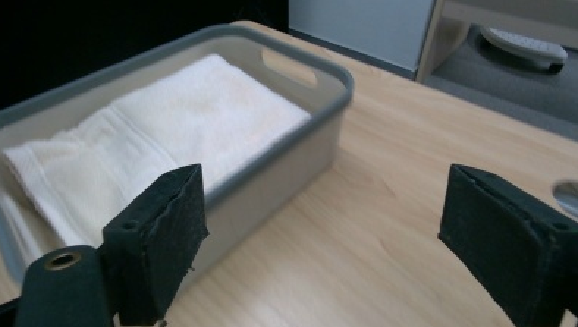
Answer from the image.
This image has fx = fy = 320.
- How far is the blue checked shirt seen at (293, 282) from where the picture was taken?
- Not found.
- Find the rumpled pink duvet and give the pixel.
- Not in this picture.
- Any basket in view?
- Yes.
